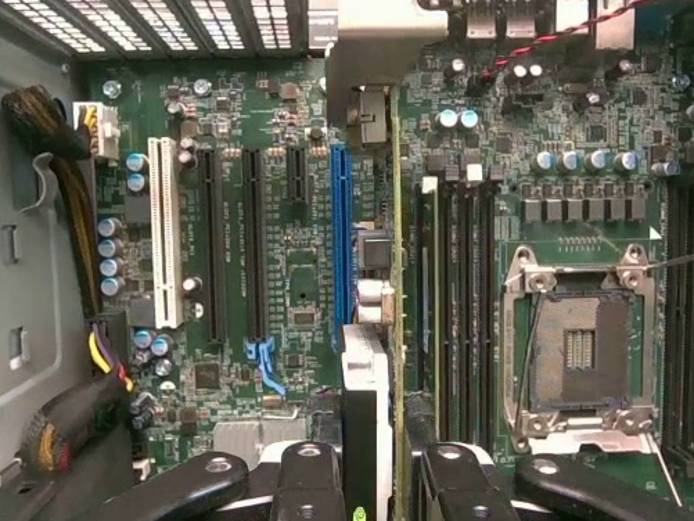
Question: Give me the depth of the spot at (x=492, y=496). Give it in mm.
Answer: 91

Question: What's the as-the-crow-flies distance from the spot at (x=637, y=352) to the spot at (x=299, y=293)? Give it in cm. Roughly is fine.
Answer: 17

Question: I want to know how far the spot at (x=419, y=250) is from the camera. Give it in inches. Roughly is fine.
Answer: 10

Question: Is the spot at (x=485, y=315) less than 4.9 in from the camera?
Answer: nope

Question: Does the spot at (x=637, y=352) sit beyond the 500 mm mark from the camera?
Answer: nope

